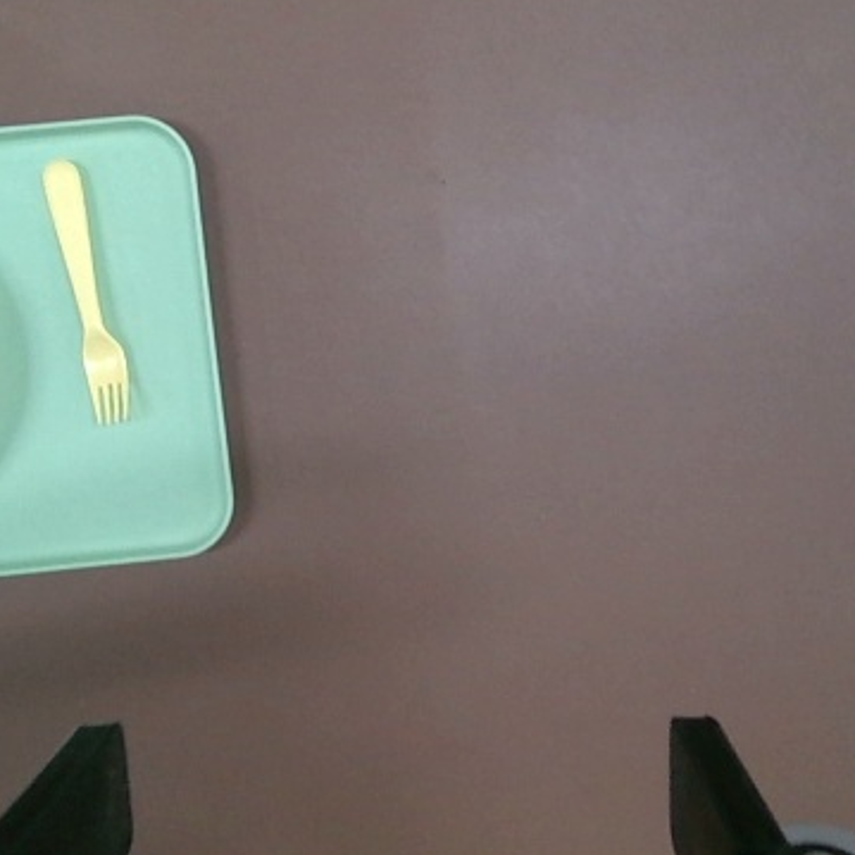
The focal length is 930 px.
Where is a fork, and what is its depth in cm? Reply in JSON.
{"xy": [108, 379], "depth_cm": 55.7}
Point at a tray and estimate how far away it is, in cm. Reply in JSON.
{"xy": [51, 489], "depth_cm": 56.1}
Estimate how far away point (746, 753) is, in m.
0.601
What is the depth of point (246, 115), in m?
0.555
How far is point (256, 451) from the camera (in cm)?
57.1
